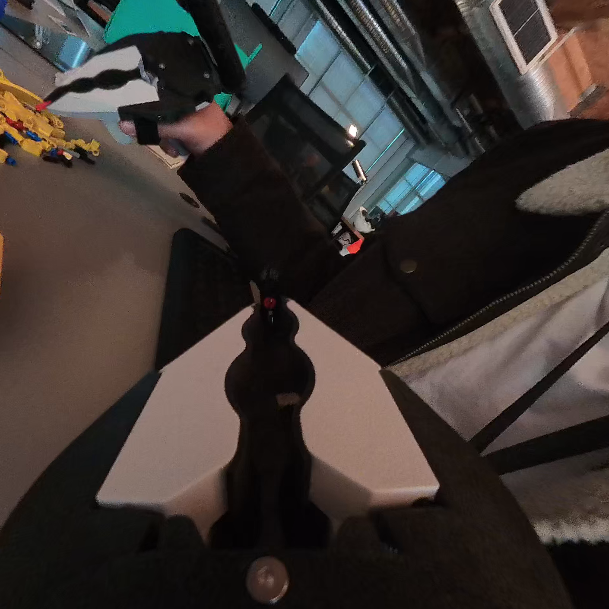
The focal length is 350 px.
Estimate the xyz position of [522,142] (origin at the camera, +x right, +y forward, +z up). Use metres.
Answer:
(0.215, 0.393, 0.158)

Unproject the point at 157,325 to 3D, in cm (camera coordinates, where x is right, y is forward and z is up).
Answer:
(-11.9, 26.4, -1.9)

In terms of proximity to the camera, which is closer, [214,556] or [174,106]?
[214,556]

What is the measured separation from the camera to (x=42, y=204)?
27.3 centimetres

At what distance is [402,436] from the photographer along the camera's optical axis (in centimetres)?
7.6

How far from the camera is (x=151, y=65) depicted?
355 mm

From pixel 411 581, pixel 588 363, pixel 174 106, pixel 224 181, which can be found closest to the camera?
pixel 411 581

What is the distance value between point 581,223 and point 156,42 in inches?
16.42

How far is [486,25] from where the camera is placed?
135.28 inches

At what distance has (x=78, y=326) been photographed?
0.207 metres

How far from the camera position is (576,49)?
3.994 metres

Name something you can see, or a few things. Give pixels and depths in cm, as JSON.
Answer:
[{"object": "red pin", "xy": [269, 302], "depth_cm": 13.4}]

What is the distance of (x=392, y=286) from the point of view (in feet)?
1.205

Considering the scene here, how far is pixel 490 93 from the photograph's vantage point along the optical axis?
494.6 cm

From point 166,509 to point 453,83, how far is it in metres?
6.212

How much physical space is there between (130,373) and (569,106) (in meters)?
5.534

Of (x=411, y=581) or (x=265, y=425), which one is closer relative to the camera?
(x=411, y=581)

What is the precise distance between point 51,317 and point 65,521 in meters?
0.186
